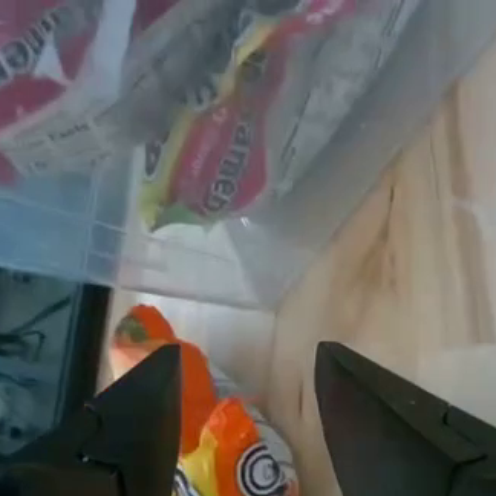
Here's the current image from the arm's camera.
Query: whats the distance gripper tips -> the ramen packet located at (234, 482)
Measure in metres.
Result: 0.035 m.
